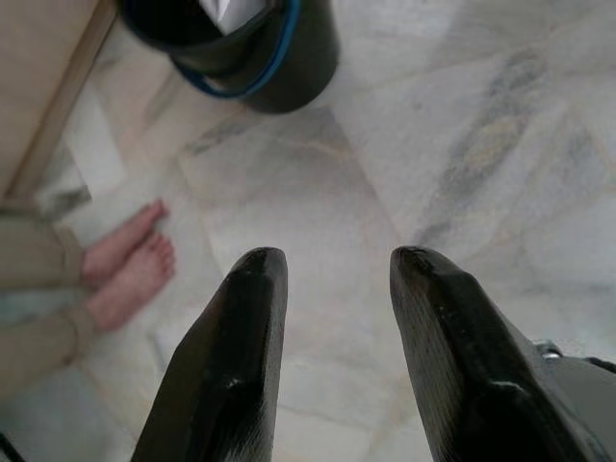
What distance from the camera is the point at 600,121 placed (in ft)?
1.92

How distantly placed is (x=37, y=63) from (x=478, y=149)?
33.65 inches

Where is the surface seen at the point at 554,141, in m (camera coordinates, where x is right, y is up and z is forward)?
(0.376, 0.137, 0.599)

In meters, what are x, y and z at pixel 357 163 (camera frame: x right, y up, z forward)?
(0.083, 0.119, 0.687)

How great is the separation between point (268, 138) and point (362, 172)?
0.20 metres

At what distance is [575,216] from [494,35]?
319 mm

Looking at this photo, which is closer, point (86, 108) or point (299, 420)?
point (299, 420)

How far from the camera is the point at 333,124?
70.9 cm

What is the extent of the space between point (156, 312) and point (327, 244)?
38.6 centimetres

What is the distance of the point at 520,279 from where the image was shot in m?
0.59

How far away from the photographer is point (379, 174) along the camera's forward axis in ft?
2.21

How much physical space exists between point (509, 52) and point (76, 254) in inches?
32.78

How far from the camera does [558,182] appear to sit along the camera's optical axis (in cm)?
59.1

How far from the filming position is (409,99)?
0.67 m

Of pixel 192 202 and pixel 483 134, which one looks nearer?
pixel 483 134

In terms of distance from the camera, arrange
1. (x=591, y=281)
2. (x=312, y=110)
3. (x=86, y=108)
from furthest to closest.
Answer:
(x=86, y=108) → (x=312, y=110) → (x=591, y=281)

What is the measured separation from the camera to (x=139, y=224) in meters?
0.78

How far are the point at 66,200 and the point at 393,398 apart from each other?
81.7cm

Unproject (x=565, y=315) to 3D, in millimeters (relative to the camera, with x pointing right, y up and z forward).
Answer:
(374, -124, 571)

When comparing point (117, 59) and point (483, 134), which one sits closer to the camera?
point (483, 134)

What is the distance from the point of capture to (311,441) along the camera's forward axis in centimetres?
65.8

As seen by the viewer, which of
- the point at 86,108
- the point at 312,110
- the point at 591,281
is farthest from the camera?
the point at 86,108

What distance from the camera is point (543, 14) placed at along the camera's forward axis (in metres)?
0.62
